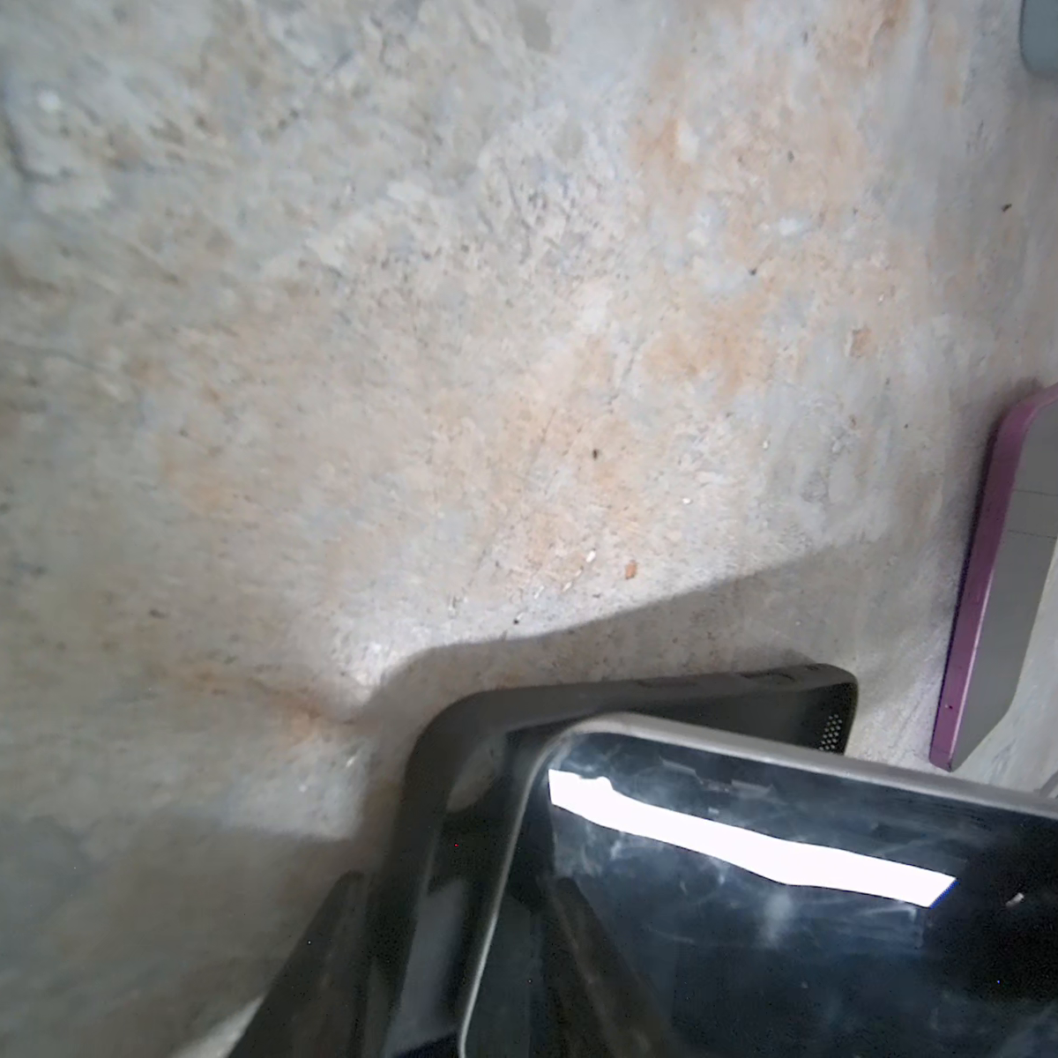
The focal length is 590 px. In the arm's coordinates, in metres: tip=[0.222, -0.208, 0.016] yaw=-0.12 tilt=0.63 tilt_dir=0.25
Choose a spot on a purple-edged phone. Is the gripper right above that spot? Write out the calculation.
Purple-edged phone: pixel (1009, 567)
Going straight down, the gripper lands at: (455, 906)
Offset right in the image ≈ 0.253 m
Offset up in the image ≈ 0.016 m
Image right, in the arm's axes = (cos(yaw), sin(yaw)) = (cos(-0.12), sin(-0.12)) = (0.993, -0.120)
Image up, in the arm's axes = (-sin(yaw), cos(yaw)) = (0.120, 0.993)
Move = offset right × image right + offset up × image up = 0.253 × (0.993, -0.120) + 0.016 × (0.120, 0.993) = (0.253, -0.014) m
Goal = tip + move = (0.222, -0.208) + (0.253, -0.014) = (0.475, -0.222) m
Length of the move = √(0.253² + (-0.014)²) = 0.253 m
Lined up (within 0.02 m)? 0.253 ≥ 0.02, so no
